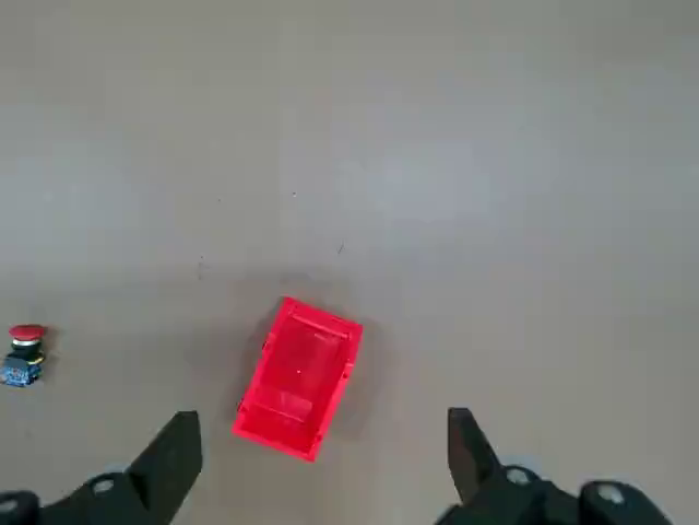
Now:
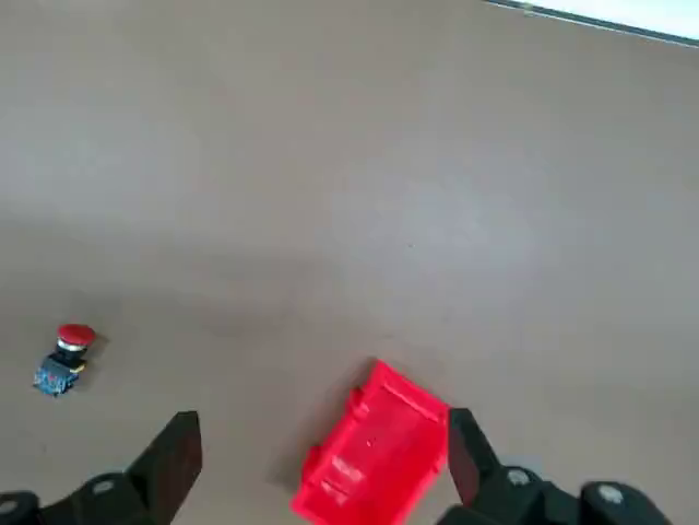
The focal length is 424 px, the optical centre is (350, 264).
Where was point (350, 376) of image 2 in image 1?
[264, 316]
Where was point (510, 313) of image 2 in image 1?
[386, 232]
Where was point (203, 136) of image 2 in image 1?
[92, 142]
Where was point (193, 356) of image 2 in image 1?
[131, 329]
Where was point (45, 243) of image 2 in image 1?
out of view
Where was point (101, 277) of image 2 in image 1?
[37, 281]
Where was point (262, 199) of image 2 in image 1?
[155, 184]
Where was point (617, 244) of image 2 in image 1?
[464, 153]
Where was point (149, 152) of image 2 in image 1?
[50, 167]
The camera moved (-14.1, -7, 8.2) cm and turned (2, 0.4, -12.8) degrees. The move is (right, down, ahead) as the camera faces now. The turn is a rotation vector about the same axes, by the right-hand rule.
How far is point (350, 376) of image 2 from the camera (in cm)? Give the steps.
Same point in image 1: (264, 316)
Lens distortion: small
With the camera's turn undone = (264, 316) rotated by (-2, -0.4, 12.8) degrees = (249, 310)
Disparity in x = 249 - 350 = -101 px
Pixels from centre = 249 - 350 = -101 px
Depth = (focal length * move right - pixels from centre * move ahead) / disparity = (424 * (-14.1) - (-101) * 8.2) / (-101) = (-5978.4 - (-828.2)) / (-101) = -5150.2 / (-101) = 51.0 cm
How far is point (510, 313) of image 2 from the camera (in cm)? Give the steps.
Same point in image 1: (386, 232)
Lens distortion: small
With the camera's turn undone = (386, 232) rotated by (-2, -0.4, 12.8) degrees = (388, 255)
Disparity in x = 388 - 510 = -122 px
Pixels from centre = 388 - 350 = 38 px
Depth = (focal length * move right - pixels from centre * move ahead) / disparity = (424 * (-14.1) - 38 * 8.2) / (-122) = (-5978.4 - 311.6) / (-122) = -6290 / (-122) = 51.6 cm
